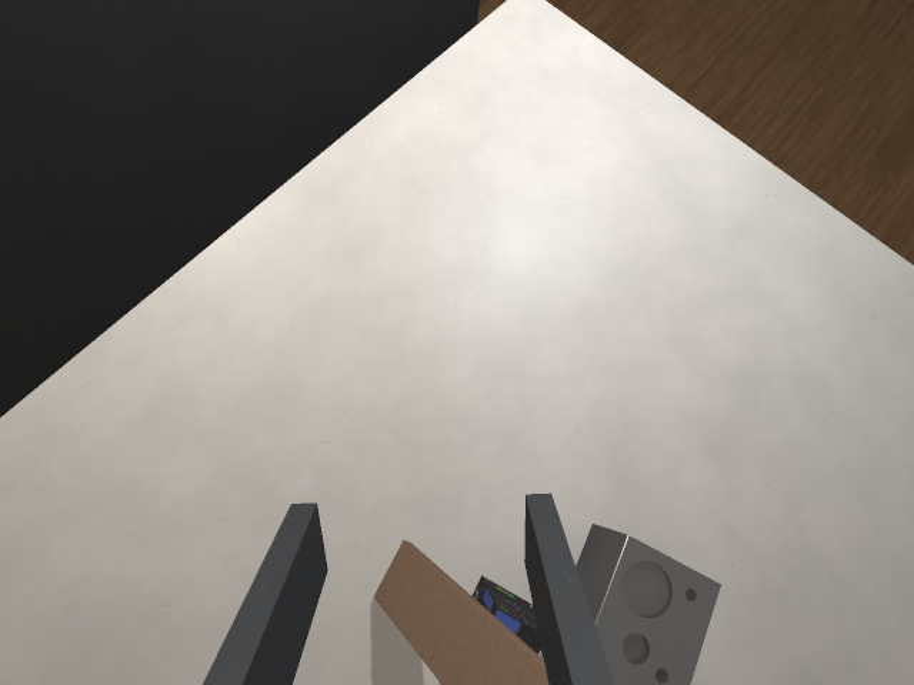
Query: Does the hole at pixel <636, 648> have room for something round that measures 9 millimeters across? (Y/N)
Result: Y
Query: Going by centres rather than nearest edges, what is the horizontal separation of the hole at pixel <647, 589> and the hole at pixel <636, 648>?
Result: 34 millimeters
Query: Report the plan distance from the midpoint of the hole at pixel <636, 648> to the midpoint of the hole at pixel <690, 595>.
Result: 48 millimeters
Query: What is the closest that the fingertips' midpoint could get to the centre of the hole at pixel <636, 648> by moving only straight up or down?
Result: 157 millimeters
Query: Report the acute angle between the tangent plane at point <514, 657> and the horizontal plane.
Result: 56 deg
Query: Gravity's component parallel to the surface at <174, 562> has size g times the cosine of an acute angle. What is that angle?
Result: 90 deg
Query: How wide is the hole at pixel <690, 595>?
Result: 7 millimeters
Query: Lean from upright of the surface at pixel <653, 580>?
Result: 90 deg
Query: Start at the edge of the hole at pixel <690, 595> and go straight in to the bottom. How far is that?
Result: 7 millimeters
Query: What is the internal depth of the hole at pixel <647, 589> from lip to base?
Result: 5 millimeters
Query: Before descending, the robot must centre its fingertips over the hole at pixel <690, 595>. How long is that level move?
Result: 178 millimeters
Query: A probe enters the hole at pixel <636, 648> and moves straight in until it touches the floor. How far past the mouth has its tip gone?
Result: 7 millimeters
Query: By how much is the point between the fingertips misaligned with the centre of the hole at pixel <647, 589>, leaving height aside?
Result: 151 millimeters
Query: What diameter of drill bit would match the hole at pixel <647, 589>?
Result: 33 millimeters
